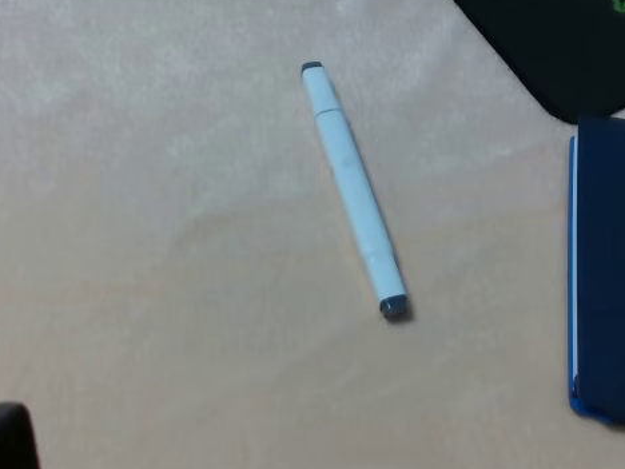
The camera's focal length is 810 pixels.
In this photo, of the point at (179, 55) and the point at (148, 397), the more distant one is the point at (179, 55).
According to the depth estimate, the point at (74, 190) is 41.5 cm from the camera.
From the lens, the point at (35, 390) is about 36.0 cm away.
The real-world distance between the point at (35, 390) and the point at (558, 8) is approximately 35.9 cm.
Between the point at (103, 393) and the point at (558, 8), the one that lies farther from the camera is the point at (558, 8).
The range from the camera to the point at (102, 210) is 40.8 cm.
